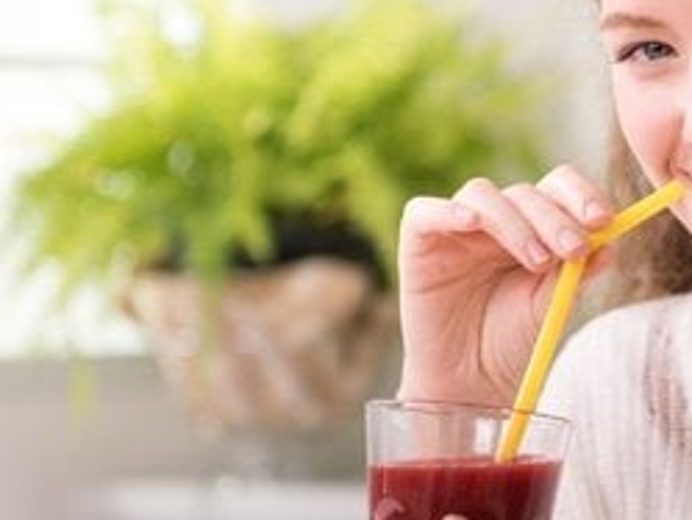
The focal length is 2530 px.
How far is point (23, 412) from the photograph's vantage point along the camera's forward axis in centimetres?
404

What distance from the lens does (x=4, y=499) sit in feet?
13.1

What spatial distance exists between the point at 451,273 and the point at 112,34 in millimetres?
2260

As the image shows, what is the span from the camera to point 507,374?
1.86 m

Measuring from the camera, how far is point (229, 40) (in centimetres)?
387

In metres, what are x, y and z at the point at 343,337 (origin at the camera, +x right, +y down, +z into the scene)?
(0.00, 0.12, 3.77)

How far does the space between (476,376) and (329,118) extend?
1885 mm

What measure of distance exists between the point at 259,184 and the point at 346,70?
0.21m

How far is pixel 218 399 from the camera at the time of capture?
3.77m

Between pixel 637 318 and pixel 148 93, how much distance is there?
2010mm

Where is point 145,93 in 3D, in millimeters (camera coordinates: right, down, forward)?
(-306, -256, 3925)

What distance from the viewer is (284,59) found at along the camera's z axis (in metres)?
3.86

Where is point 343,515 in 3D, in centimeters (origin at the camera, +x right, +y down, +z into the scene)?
(0, 36, 360)

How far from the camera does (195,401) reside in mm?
3804

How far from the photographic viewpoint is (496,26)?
430cm

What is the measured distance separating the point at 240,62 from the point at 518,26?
2.13 feet

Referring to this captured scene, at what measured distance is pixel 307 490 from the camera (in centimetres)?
368

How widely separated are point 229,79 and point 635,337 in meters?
1.89
